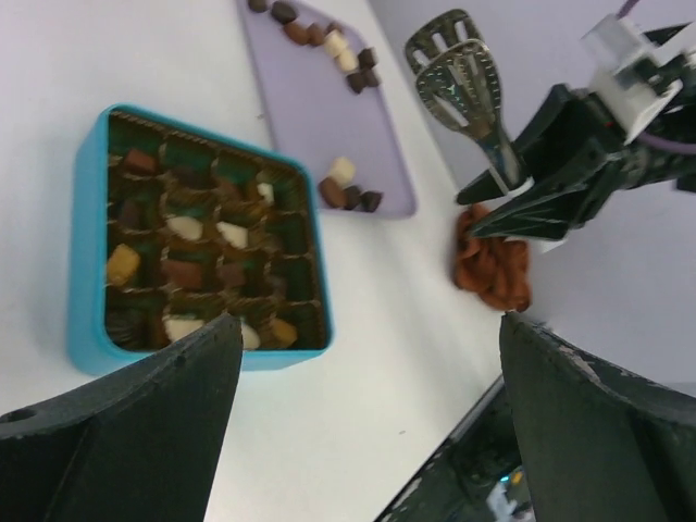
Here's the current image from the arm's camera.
<question>The surface at (37, 313) is how far from the camera? Round it.</question>
<answer>~0.31 meters</answer>
<question>I'd like the distance from the camera to the surface at (601, 294). Round it.</question>
<answer>~0.75 meters</answer>
<question>Please tell me the depth of the surface at (653, 442) as seen from the camera. Round it.</question>
<answer>~0.06 meters</answer>
<question>Is the surface at (259, 358) less than 0.2 meters from the camera?</question>
<answer>no</answer>
<question>Is the surface at (244, 473) further away from the camera than the surface at (653, 58)?</question>
<answer>yes</answer>
<question>How far is the surface at (564, 420) from where the picture was taken? Round it.</question>
<answer>~0.09 meters</answer>
<question>What is the Euclidean distance between the surface at (564, 420) and the surface at (601, 294)? Round it.</question>
<answer>~0.76 meters</answer>
